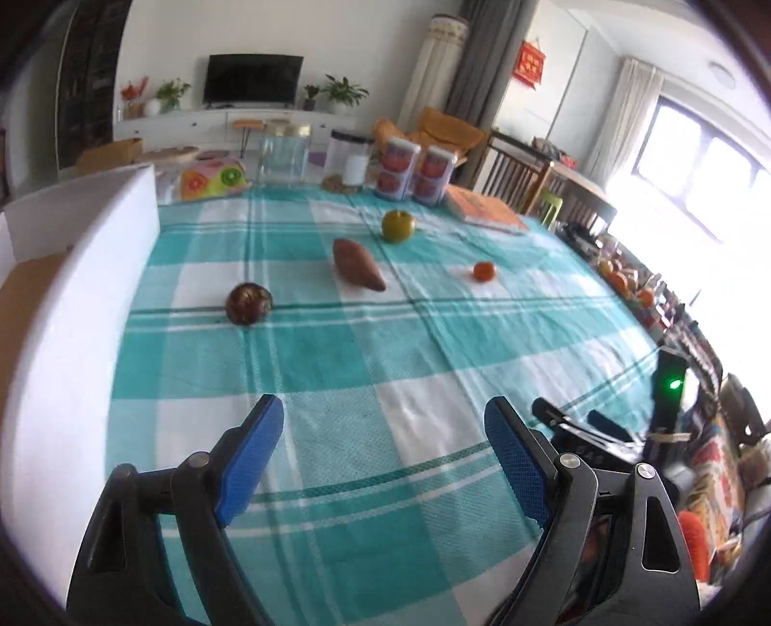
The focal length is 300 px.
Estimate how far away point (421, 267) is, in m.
0.396
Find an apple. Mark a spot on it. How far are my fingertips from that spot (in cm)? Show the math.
Where the fingertips would meet: pixel (381, 396), depth: about 13.1 cm
Apple: pixel (397, 222), depth: about 39.9 cm
Forward = object depth - fingertip depth = 39.9 - 13.1 = 26.8 cm
Right of the fingertips: about 2.3 cm
Down from the fingertips: about -16.8 cm
Total distance = sqrt(forward^2 + right^2 + down^2) = sqrt(26.8^2 + 2.3^2 + (-16.8)^2) = 31.7 cm
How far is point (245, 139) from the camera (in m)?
2.013
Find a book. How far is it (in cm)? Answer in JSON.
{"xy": [477, 209], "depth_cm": 58.8}
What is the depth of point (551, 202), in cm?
191.9
